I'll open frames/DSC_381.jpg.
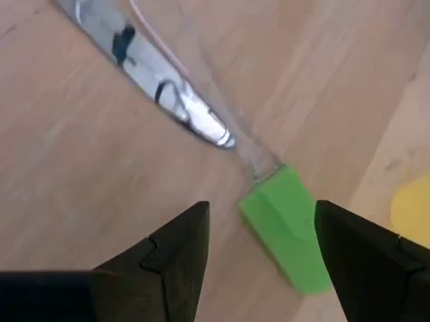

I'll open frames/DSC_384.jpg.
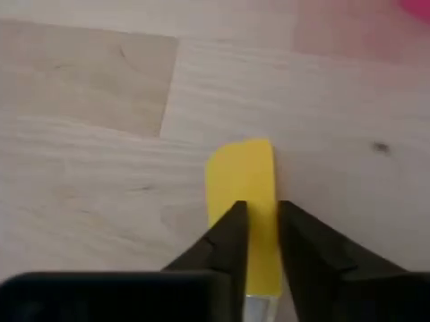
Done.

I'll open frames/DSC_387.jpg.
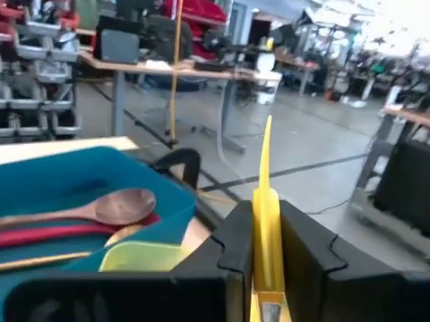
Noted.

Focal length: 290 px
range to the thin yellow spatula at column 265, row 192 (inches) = 3.9
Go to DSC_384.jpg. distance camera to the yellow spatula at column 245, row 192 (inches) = 4.3
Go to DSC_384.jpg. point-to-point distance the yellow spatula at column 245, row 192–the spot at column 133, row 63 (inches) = 3.3
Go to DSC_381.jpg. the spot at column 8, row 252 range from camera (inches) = 4.2
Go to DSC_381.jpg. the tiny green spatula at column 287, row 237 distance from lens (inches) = 5.5
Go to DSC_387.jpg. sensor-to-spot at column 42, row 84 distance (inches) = 69.4
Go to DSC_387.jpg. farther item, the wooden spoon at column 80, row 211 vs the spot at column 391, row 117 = spot at column 391, row 117
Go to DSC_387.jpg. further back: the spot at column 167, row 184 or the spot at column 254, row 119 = spot at column 254, row 119
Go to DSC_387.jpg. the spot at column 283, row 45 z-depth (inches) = 225.3
